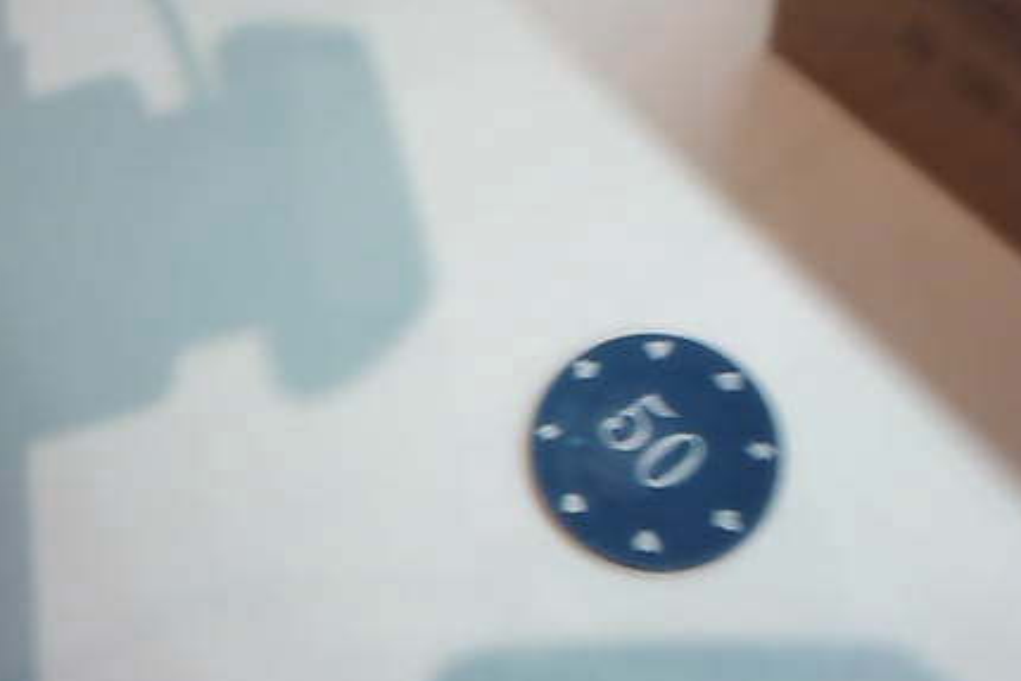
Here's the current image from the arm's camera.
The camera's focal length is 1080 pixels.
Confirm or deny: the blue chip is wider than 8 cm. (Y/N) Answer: N
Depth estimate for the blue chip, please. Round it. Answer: The distance between the lens and the blue chip is 17 cm.
